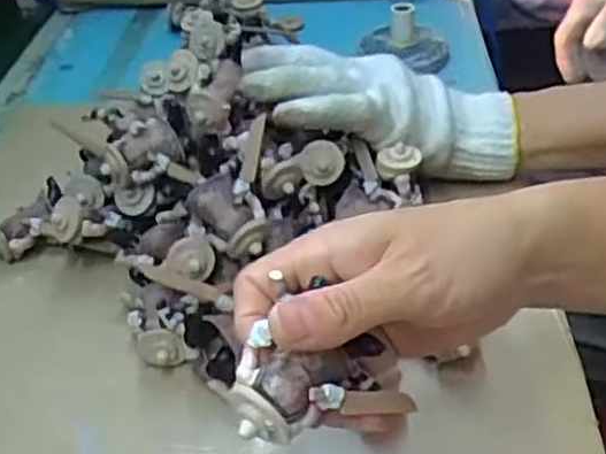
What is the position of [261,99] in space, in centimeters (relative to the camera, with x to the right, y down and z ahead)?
(-2.5, -7.8, 48.0)

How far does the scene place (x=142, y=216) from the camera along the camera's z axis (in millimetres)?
496

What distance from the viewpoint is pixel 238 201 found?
1.411ft

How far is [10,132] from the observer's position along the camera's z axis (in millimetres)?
647

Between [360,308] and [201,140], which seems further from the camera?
[201,140]

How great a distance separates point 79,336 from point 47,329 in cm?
2.3

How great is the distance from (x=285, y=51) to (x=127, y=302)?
0.626 feet

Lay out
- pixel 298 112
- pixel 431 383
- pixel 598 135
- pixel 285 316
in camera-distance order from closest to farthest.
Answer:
pixel 285 316 → pixel 431 383 → pixel 298 112 → pixel 598 135

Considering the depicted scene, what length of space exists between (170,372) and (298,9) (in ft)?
1.584

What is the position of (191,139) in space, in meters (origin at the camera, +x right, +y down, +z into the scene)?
(-0.070, -0.055, 0.490)

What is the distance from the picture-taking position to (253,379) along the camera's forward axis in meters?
0.286

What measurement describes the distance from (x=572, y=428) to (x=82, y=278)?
29.6 centimetres

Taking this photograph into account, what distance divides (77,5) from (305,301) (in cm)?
71.4

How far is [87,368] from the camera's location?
17.34 inches

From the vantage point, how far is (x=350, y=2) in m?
0.814

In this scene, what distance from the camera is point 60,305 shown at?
0.477m

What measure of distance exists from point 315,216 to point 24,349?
0.185 m

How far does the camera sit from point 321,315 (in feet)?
0.923

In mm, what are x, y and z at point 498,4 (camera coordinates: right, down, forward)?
(340, -388, 1360)

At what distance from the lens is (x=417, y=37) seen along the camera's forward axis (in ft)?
2.345

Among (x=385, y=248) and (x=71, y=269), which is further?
(x=71, y=269)

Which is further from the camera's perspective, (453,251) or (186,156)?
(186,156)

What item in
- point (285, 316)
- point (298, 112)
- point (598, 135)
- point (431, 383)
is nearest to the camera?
point (285, 316)
